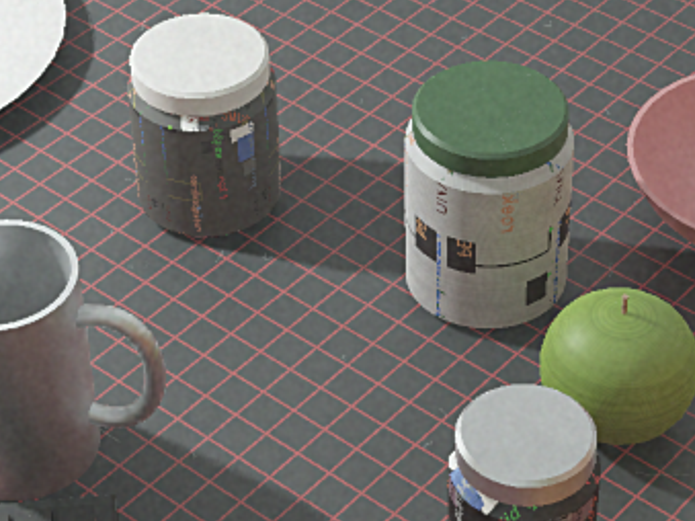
The point at [417, 202] appears at a camera distance of 1.087 m.
Between the point at [622, 501] and the point at [534, 493], the nearer to the camera turns out to be the point at [534, 493].
The estimated distance from the point at [622, 501] to the point at [261, 314] is 0.209 m.
